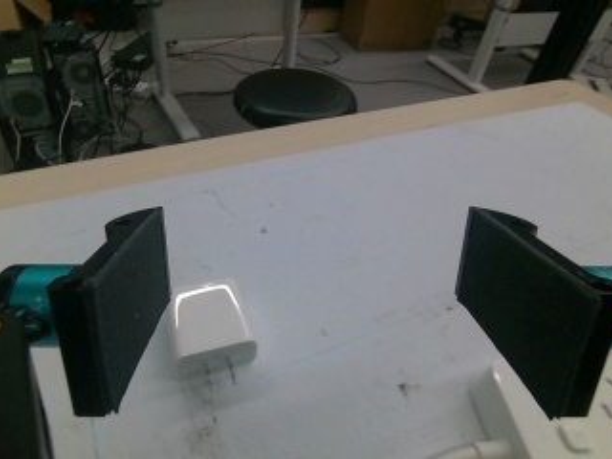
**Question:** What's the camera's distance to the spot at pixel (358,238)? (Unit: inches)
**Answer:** Approximately 13.4 in.

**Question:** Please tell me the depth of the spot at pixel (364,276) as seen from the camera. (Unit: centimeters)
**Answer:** 31.1 cm from the camera.

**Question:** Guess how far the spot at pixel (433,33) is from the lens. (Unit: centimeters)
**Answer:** The camera is 256.8 cm from the spot at pixel (433,33).

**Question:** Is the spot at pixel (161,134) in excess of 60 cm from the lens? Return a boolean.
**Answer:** true

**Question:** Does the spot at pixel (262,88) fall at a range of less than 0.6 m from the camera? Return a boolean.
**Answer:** false

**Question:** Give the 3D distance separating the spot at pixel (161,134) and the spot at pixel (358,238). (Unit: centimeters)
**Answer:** That's roughly 138.8 cm.

